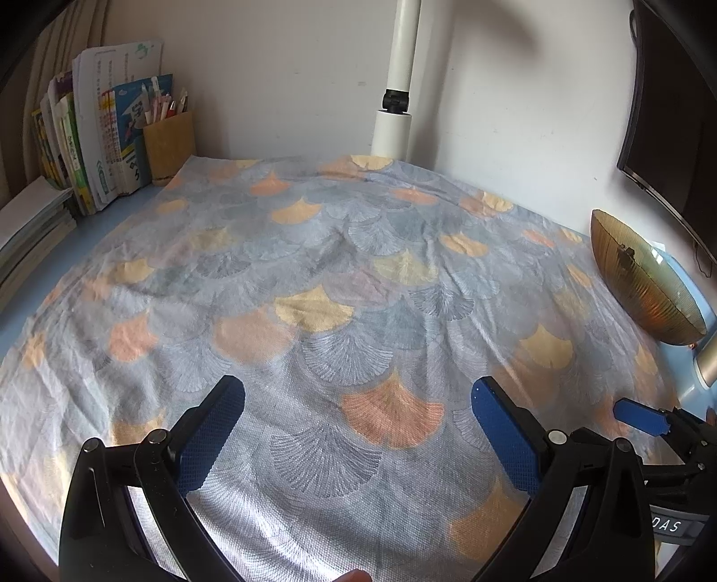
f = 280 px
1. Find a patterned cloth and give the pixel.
(335, 290)
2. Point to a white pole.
(395, 89)
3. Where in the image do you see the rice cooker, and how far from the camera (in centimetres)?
not in this picture
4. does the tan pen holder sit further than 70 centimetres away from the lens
no
